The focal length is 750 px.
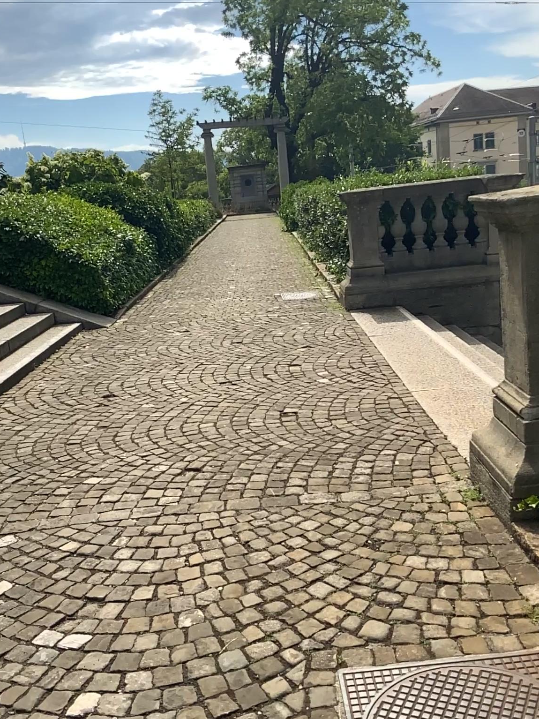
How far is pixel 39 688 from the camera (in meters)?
2.46

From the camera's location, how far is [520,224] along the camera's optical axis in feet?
10.2

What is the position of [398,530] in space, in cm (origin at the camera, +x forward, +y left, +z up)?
(333, -57, -75)

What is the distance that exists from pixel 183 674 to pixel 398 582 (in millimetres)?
903

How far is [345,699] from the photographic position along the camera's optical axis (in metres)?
2.22

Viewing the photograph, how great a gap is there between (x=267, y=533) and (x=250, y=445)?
1.14 meters

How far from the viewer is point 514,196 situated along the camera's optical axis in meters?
3.09

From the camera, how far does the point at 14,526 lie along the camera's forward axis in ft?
12.3

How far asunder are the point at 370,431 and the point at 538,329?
5.22 feet

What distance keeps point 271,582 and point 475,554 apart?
2.73 feet

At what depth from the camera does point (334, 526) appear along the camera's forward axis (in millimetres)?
3415

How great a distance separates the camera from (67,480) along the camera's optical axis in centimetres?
432

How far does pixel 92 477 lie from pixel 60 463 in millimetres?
454

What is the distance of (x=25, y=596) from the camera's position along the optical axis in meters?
3.04

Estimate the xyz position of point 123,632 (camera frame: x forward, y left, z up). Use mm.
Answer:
(2726, 524, -981)

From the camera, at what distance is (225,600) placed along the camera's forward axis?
2872 millimetres

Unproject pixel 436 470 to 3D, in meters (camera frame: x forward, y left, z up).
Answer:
(3.98, -0.89, -0.59)
